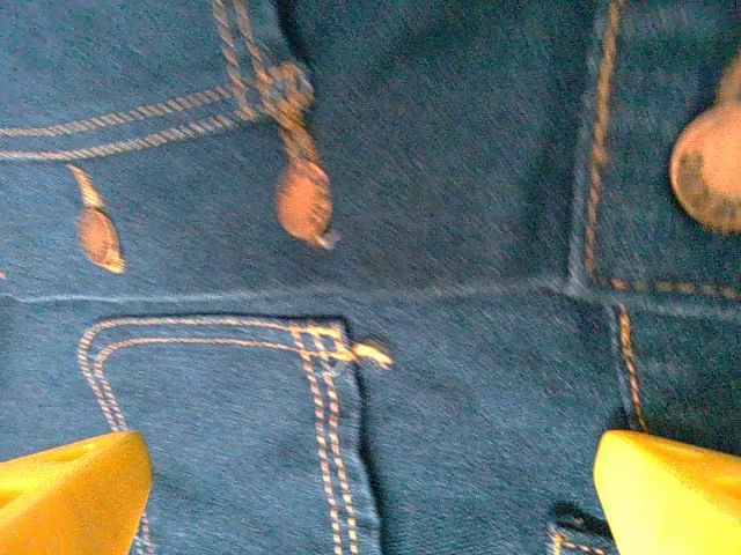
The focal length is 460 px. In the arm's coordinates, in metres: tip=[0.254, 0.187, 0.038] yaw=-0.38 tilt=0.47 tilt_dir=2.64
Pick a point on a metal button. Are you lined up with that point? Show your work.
Metal button: at (303, 202)
Spot straight below the gripper: (417, 388)
Offset right in the image ≈ -0.030 m
Offset up in the image ≈ 0.045 m
Image right, in the arm's axes = (cos(yaw), sin(yaw)) = (cos(-0.38), sin(-0.38)) = (0.929, -0.371)
Image up, in the arm's axes = (-sin(yaw), cos(yaw)) = (0.371, 0.929)
Move = offset right * image right + offset up * image up = -0.030 * (0.929, -0.371) + 0.045 * (0.371, 0.929) = (-0.011, 0.053) m
New position = tip + move = (0.254, 0.187) + (-0.011, 0.053) = (0.243, 0.240) m
Distance to move = sqrt((-0.011)^2 + 0.053^2) = 0.054 m
Lined up (within 0.02 m)? 0.054 >= 0.02, so no
